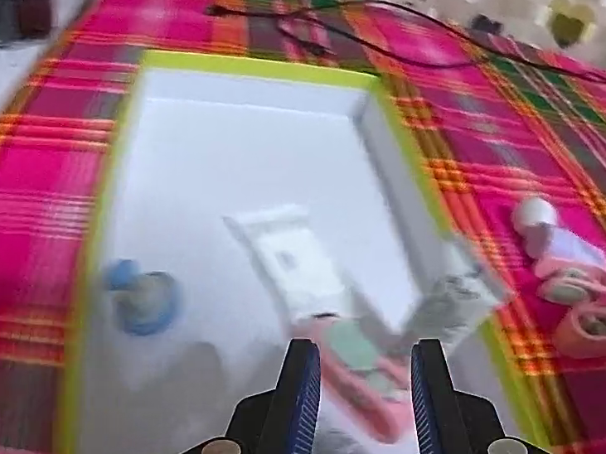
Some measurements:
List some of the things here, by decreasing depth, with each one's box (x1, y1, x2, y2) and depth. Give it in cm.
pink plastic clip: [295, 316, 414, 443]; 16.9 cm
white small packet: [390, 234, 511, 358]; 16.0 cm

